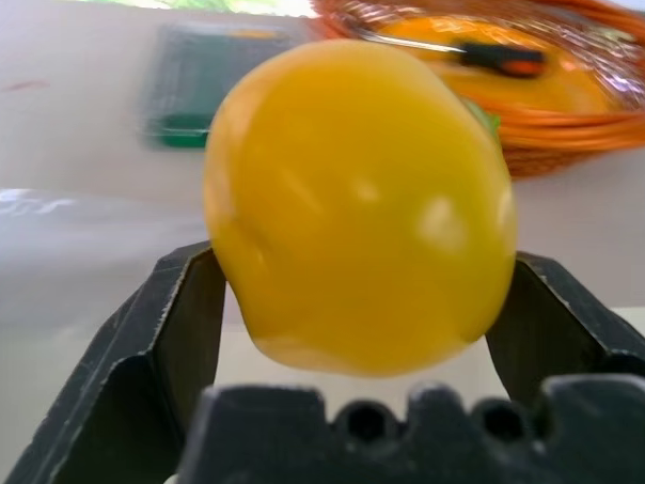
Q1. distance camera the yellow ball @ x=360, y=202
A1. 67mm

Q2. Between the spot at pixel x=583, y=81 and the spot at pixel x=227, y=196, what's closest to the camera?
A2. The spot at pixel x=227, y=196

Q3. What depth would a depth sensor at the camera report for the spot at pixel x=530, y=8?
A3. 352mm

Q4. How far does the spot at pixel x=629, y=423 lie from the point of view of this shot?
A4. 46mm

